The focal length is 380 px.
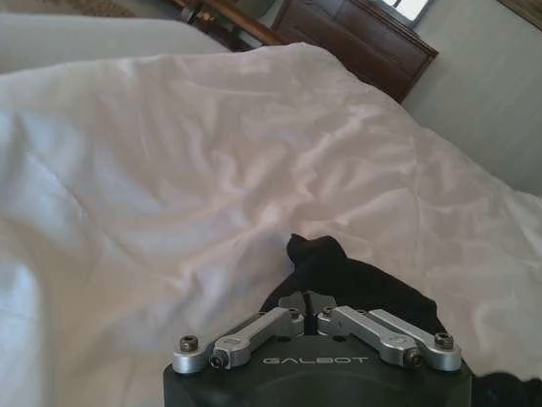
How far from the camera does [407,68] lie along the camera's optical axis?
8.837 feet

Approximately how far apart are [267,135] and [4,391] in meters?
0.45

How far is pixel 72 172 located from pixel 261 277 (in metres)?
0.17

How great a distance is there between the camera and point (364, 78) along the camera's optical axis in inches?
110.52

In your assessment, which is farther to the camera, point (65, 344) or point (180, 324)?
point (180, 324)

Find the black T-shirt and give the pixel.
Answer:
(349,279)

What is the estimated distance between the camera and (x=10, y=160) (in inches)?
10.08

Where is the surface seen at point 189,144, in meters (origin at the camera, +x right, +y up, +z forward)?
(-0.087, 0.063, 0.415)

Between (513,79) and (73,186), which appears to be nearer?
(73,186)

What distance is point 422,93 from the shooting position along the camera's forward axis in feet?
10.30

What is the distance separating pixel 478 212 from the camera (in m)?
0.84

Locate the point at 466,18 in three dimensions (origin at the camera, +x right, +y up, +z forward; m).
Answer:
(1.471, 1.390, 2.856)

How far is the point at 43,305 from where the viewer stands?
0.689 ft

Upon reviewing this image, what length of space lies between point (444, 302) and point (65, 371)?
400mm

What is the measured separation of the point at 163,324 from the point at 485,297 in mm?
460

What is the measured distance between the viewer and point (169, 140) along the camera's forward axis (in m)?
0.39

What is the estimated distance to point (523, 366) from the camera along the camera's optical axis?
43.6 cm

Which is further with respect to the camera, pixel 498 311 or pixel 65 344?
pixel 498 311
